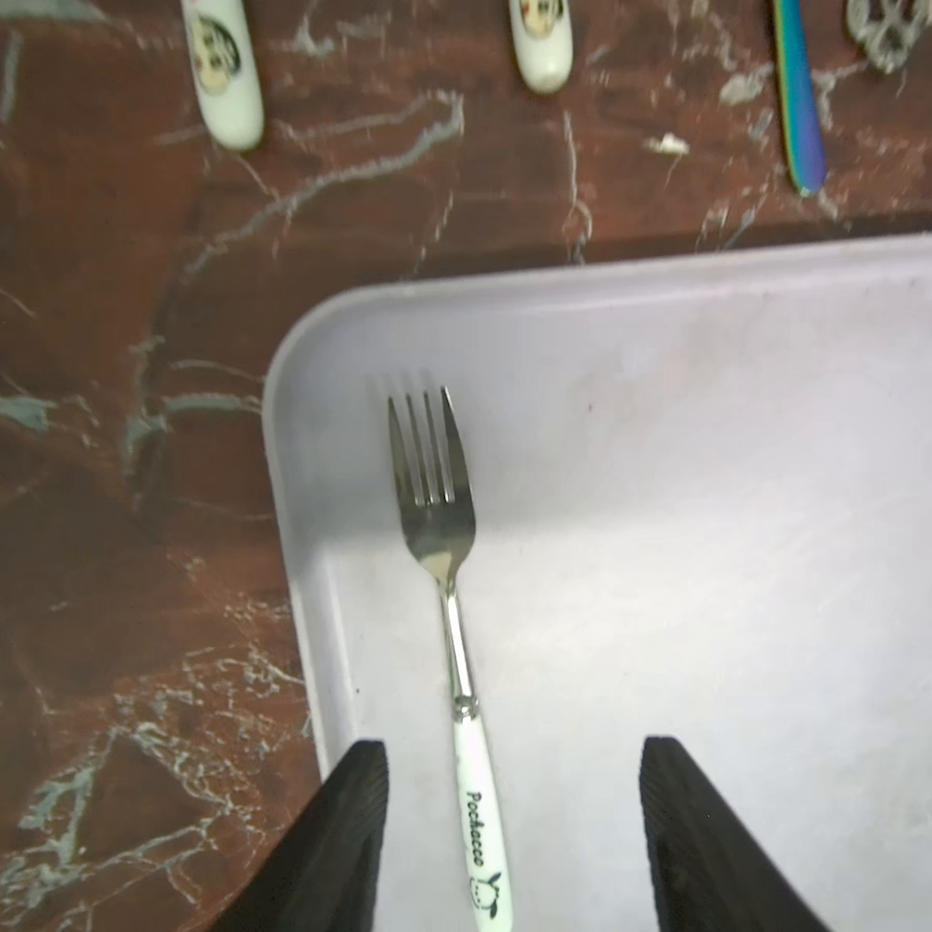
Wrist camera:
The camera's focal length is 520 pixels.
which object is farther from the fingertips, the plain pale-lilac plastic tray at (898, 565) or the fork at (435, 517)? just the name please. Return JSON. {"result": "plain pale-lilac plastic tray"}
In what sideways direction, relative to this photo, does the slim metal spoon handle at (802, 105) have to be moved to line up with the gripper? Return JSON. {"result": "left"}
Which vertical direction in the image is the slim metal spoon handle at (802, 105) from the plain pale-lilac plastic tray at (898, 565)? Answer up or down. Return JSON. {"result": "up"}
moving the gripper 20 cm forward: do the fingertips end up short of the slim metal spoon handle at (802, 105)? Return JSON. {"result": false}
